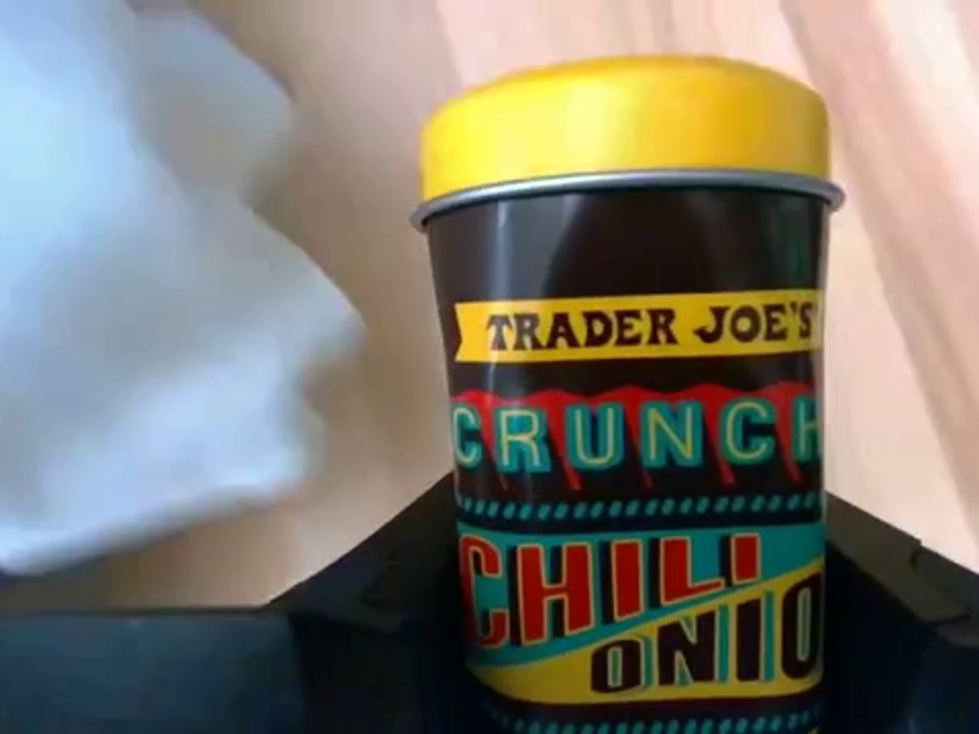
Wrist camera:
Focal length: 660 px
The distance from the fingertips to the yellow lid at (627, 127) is 6cm.
